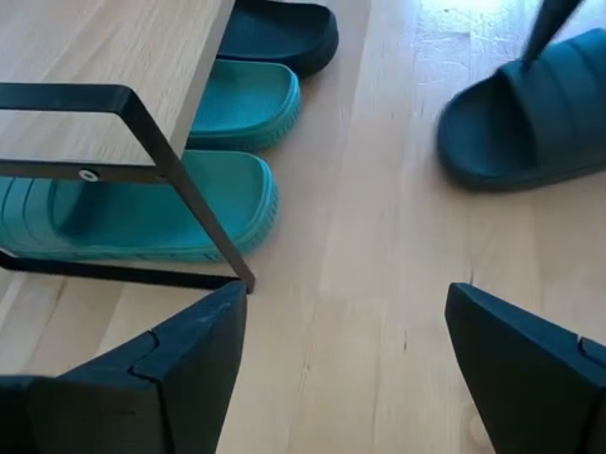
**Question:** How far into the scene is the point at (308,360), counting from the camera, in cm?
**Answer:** About 26.3 cm.

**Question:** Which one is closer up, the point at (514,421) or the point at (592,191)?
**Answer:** The point at (514,421).

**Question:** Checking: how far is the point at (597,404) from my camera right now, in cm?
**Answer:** About 5.5 cm.

